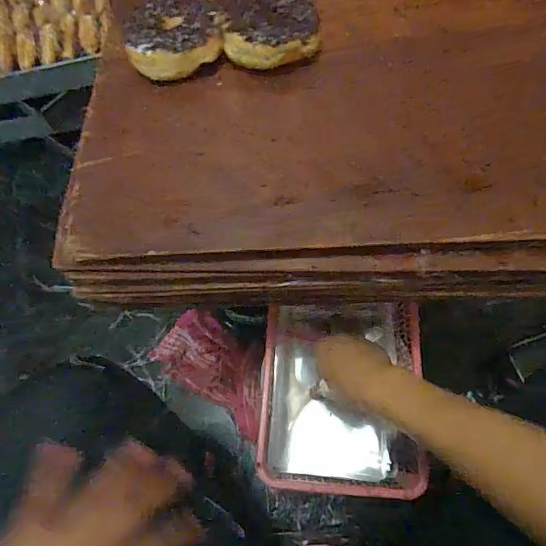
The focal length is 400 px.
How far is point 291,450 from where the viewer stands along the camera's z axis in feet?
1.58

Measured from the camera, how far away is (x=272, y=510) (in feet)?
2.08

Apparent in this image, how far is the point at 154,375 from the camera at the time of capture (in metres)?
0.76

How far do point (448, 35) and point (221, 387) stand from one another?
24.17 inches

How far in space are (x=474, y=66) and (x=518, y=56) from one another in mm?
41

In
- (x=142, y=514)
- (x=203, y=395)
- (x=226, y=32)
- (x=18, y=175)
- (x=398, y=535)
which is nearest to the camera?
(x=142, y=514)

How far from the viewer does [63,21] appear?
79.6 cm

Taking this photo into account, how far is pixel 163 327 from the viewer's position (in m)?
0.81

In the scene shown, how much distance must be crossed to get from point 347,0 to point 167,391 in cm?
67.0

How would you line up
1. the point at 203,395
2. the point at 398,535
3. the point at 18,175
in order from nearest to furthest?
the point at 398,535 → the point at 203,395 → the point at 18,175

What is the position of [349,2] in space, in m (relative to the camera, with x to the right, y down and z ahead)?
(0.086, -0.303, 0.456)

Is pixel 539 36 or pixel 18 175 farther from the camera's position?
pixel 18 175

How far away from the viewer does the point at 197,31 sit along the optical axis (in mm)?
400

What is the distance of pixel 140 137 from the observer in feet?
1.35

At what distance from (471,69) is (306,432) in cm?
45.1

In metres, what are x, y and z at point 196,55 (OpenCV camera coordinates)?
(-0.076, -0.215, 0.400)

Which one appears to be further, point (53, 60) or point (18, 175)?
point (18, 175)

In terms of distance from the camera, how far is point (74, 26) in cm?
80.3

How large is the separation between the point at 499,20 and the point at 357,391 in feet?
1.36

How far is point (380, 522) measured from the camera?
612 millimetres

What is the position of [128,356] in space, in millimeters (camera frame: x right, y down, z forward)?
(-285, 165, 770)

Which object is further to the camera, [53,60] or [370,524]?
[53,60]

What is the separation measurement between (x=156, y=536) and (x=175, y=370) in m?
0.43
